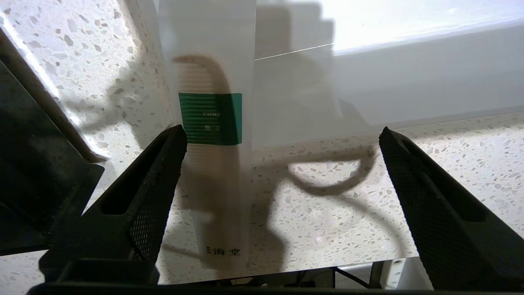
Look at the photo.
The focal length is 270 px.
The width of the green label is 2.9cm.
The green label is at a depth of 13.0cm.
